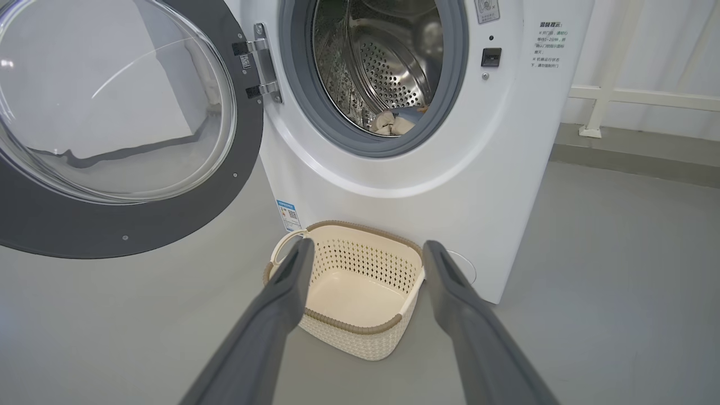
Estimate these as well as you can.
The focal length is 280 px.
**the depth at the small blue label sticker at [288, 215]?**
about 28 inches

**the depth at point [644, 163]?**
about 34 inches

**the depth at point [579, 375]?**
about 16 inches

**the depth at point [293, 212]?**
about 27 inches

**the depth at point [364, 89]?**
about 26 inches

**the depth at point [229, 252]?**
about 29 inches

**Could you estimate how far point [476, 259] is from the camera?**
about 19 inches

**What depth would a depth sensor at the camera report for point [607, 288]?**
about 21 inches

